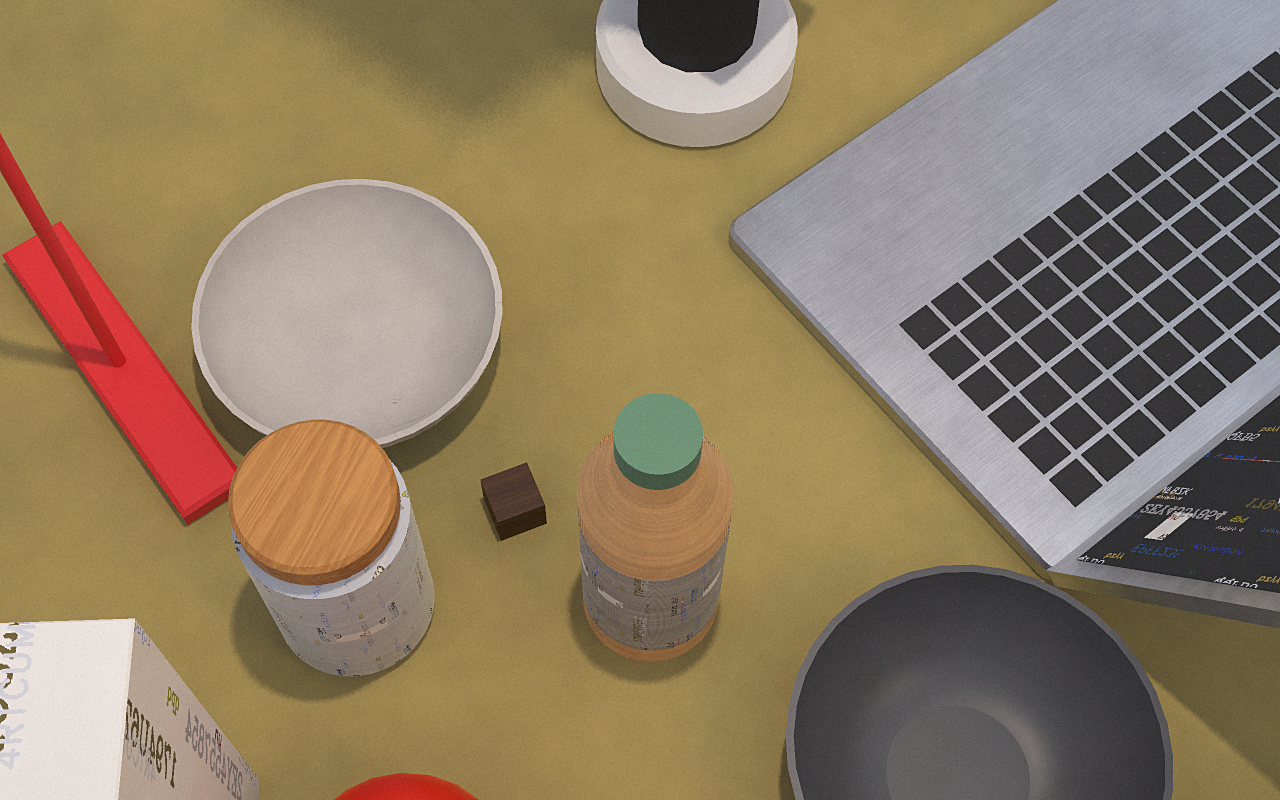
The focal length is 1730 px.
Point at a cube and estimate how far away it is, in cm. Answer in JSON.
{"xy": [514, 501], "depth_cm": 71.8}
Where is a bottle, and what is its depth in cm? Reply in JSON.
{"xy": [653, 530], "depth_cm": 59.9}
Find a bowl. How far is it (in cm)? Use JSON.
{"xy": [348, 310], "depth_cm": 77.6}
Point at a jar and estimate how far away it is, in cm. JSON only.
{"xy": [332, 546], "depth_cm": 60.3}
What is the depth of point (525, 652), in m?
0.711
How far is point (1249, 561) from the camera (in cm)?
62.7
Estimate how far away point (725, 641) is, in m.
0.714
